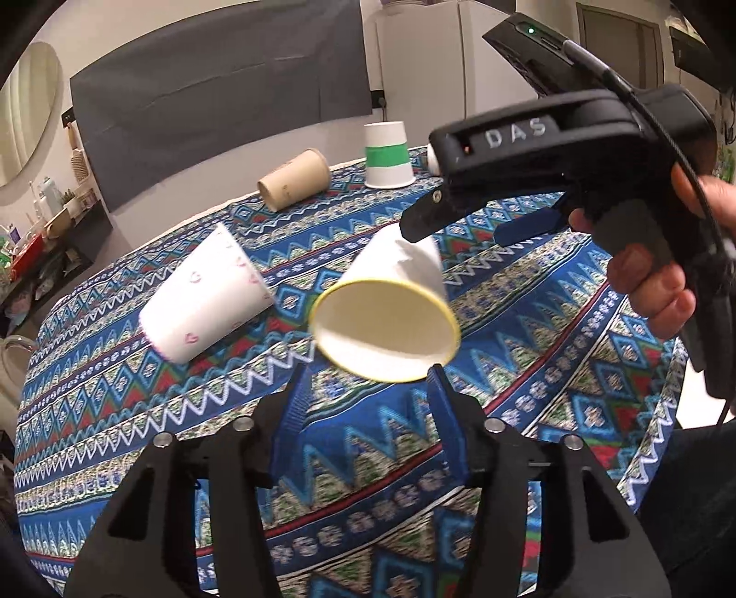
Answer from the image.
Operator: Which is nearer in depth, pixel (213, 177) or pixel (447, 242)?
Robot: pixel (447, 242)
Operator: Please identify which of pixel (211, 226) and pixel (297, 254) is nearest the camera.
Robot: pixel (297, 254)
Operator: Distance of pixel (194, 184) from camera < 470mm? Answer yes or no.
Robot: No
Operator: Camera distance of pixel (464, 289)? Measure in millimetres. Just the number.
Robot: 217
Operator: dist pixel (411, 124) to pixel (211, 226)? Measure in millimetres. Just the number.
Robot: 995
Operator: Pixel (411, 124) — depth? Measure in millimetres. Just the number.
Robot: 1011
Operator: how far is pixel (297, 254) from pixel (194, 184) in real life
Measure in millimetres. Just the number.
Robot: 913
